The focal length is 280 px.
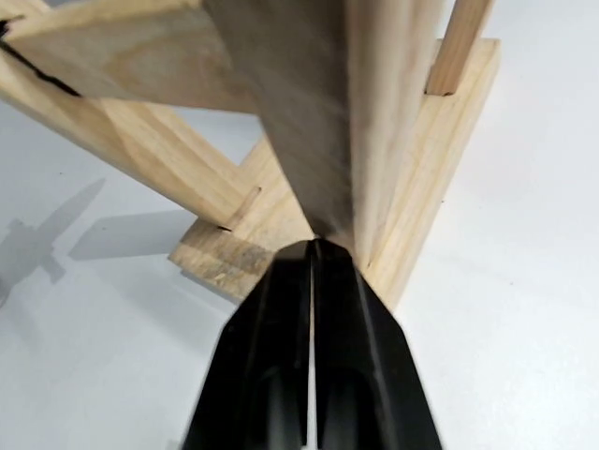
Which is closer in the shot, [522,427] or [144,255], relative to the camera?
[522,427]

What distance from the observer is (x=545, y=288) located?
0.132 meters

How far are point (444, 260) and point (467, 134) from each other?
3.52 inches

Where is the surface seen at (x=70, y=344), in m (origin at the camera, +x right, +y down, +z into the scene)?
(-0.163, 0.074, 0.197)

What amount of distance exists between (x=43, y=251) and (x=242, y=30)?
318 millimetres

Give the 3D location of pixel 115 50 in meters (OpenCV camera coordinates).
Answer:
(-0.052, -0.051, 0.077)

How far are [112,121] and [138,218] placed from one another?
138 millimetres

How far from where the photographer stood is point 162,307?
19.1cm

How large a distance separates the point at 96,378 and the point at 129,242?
10.2cm

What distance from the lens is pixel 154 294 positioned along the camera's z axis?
0.651 feet

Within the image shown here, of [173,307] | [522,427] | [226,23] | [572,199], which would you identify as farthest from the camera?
[173,307]

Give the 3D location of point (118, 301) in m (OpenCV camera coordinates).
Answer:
(-0.134, 0.046, 0.205)

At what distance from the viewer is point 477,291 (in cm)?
13.9

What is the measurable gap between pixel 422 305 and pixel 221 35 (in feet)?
0.453

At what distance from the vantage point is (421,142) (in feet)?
0.585

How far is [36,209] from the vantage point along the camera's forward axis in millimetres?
300

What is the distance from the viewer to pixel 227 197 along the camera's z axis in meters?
0.180

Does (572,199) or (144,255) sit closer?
(572,199)

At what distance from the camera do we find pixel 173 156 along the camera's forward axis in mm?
151

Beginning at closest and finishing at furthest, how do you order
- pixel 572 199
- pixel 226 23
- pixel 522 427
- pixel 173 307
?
pixel 226 23
pixel 522 427
pixel 572 199
pixel 173 307

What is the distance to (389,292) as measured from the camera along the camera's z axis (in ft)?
0.479

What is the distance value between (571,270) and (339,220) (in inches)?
5.06
